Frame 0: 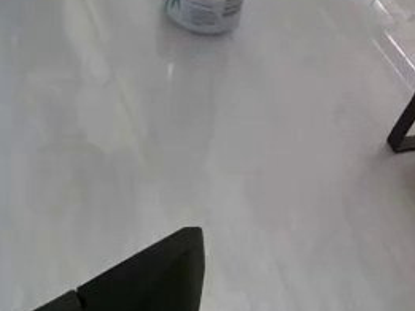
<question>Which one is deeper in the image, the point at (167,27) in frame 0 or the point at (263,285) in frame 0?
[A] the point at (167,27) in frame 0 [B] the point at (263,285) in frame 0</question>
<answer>[A] the point at (167,27) in frame 0</answer>
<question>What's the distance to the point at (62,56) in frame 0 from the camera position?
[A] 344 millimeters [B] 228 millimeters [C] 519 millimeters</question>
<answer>[A] 344 millimeters</answer>
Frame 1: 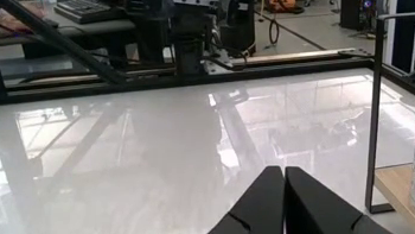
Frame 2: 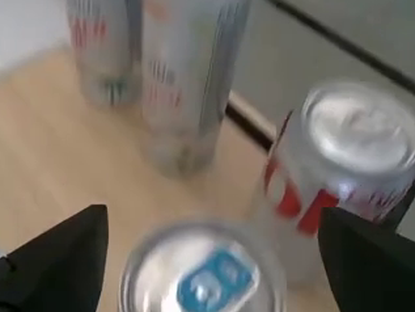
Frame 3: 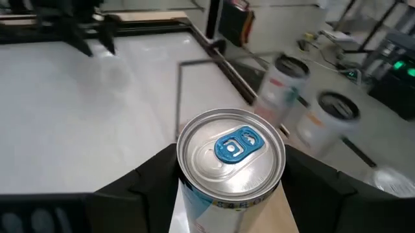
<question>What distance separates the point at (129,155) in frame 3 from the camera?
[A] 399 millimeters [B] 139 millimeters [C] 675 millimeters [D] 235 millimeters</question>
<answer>[A] 399 millimeters</answer>
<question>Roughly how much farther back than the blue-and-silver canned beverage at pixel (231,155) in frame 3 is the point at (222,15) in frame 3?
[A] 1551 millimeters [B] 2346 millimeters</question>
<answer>[B] 2346 millimeters</answer>
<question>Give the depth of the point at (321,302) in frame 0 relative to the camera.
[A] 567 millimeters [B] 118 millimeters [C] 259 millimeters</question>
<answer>[C] 259 millimeters</answer>
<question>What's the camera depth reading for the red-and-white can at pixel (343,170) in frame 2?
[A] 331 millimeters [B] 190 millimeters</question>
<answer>[B] 190 millimeters</answer>
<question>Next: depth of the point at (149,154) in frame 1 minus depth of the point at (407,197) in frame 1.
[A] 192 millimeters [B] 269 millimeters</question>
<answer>[A] 192 millimeters</answer>
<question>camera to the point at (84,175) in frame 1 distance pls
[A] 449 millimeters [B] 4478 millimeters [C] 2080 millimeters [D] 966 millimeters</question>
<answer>[A] 449 millimeters</answer>
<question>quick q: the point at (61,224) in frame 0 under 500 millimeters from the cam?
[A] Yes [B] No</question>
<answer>[A] Yes</answer>
